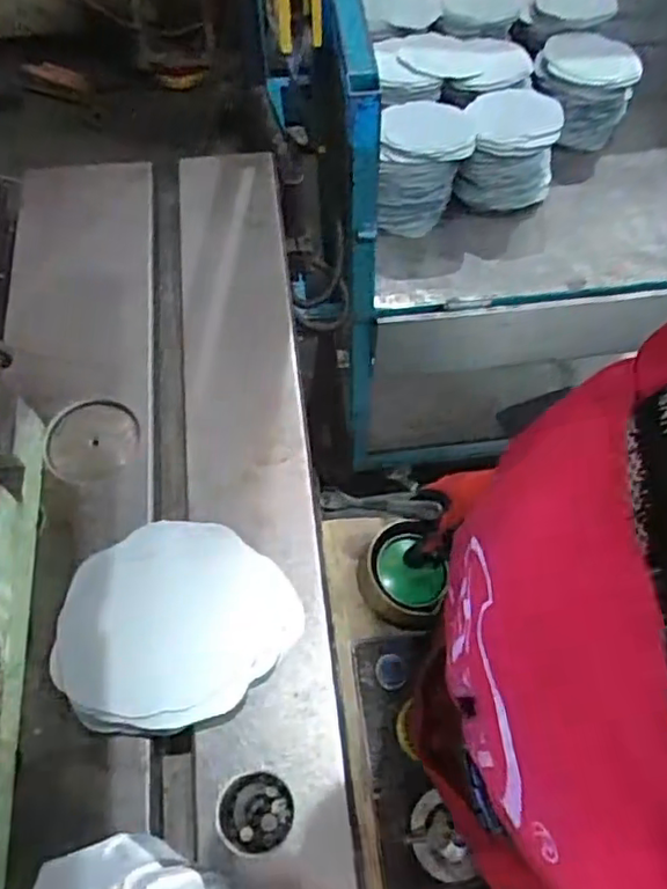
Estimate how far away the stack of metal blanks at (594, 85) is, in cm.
122.4
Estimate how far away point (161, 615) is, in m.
0.52
